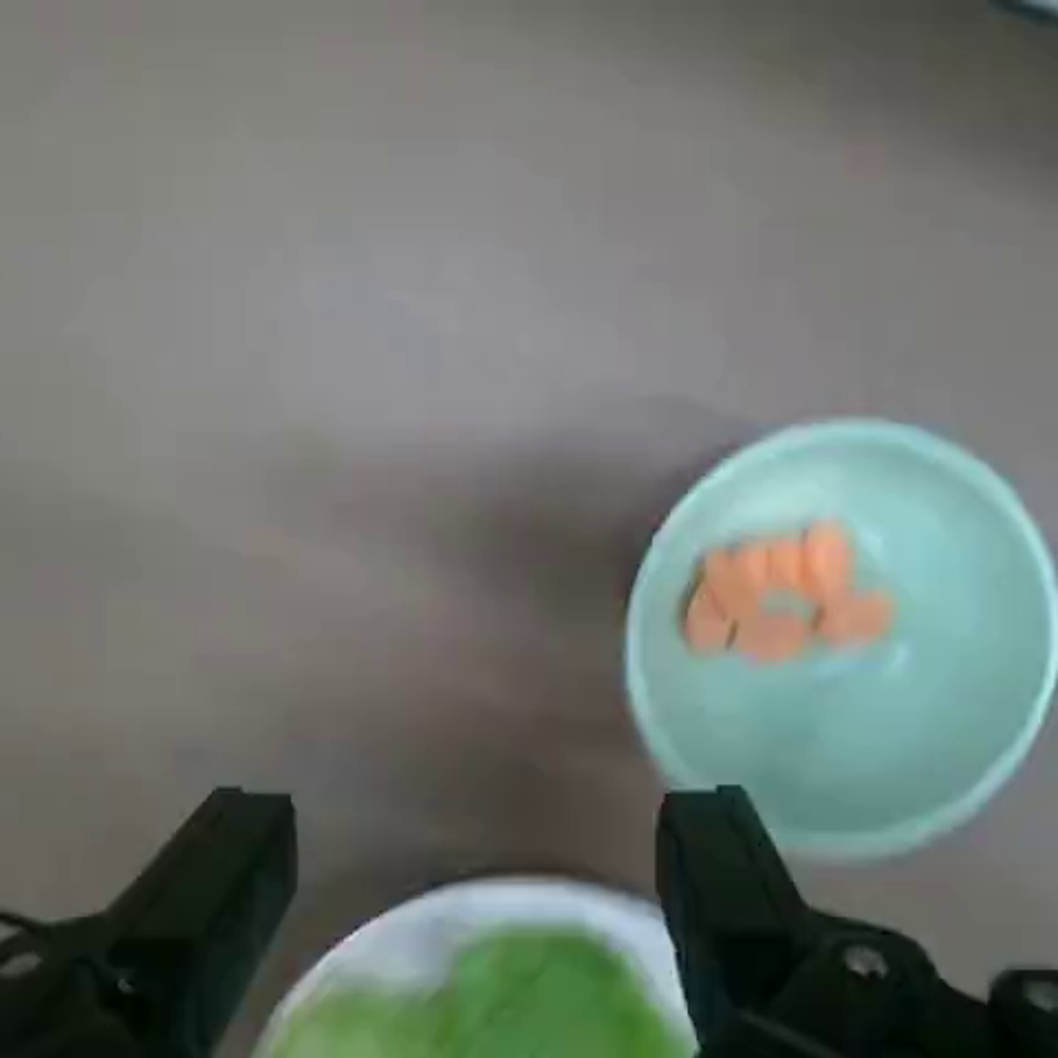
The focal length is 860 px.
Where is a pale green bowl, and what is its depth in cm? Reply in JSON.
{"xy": [865, 750], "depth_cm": 27.4}
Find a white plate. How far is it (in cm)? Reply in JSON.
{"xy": [404, 948], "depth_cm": 29.5}
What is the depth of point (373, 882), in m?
0.301
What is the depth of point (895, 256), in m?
0.277
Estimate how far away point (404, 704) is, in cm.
29.4
